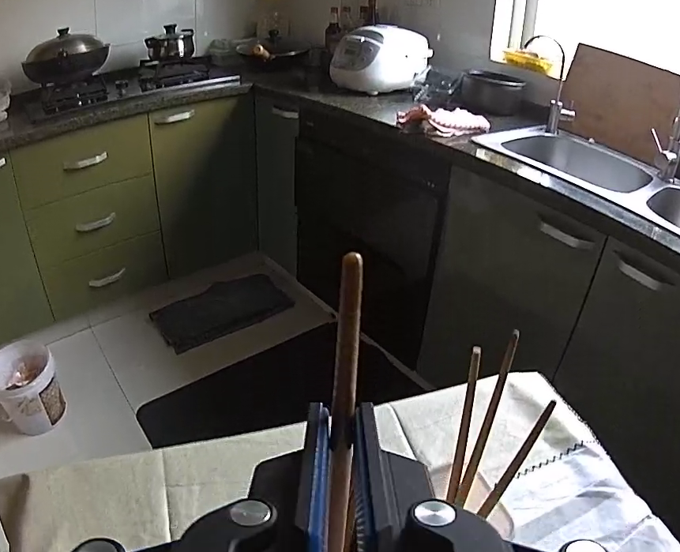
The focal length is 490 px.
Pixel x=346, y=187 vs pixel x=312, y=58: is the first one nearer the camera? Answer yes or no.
yes
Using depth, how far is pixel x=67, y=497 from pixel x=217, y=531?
16.8 inches
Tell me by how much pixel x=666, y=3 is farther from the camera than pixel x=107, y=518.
26.1 inches
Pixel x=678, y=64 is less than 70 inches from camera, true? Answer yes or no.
yes
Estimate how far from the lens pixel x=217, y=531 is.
2.8 inches
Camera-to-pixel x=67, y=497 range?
15.0 inches
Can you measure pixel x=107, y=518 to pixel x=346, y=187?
45.6 inches
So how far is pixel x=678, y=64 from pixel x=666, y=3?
7.6 inches
